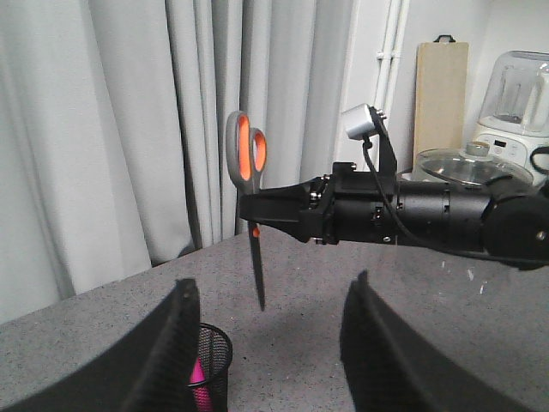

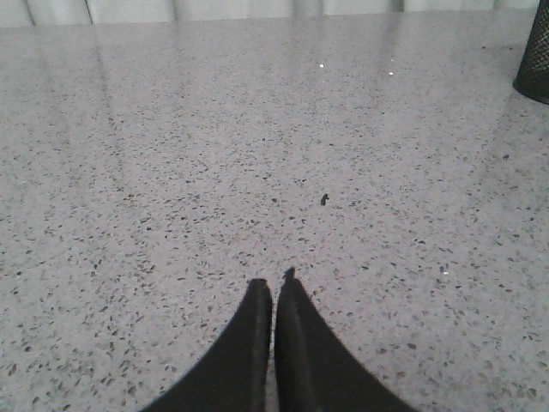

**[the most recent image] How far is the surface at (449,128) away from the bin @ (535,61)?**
About 10.4 centimetres

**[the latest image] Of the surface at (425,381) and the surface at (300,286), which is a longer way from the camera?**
The surface at (425,381)

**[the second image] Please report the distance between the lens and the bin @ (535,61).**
About 33.3 centimetres

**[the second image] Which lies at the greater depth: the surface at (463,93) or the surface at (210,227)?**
The surface at (463,93)

